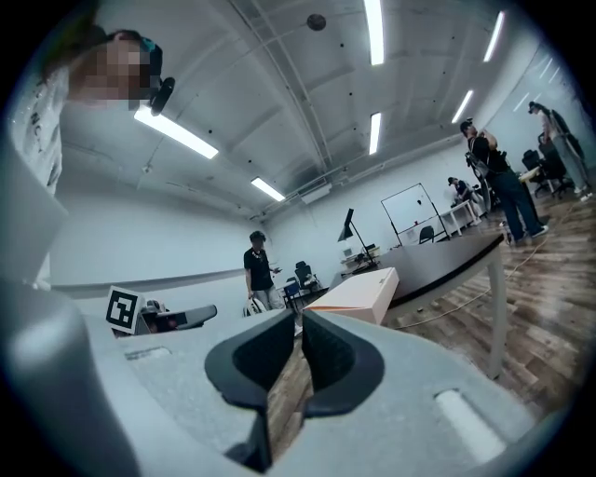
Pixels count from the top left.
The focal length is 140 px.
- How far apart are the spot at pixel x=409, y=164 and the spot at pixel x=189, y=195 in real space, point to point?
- I'd say 6.18 meters.
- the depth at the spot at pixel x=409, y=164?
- 3.47 meters, roughly.
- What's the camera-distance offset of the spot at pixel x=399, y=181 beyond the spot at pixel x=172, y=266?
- Something like 1.63 meters.
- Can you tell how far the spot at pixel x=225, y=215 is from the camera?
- It's 3.65 meters away.
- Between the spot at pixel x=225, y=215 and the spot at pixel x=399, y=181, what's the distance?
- That's roughly 5.27 meters.
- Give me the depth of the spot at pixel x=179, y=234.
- Estimated at 2.27 meters.
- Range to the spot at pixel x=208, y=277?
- Around 2.54 meters.
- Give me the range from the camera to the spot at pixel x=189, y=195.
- 2.61 meters.
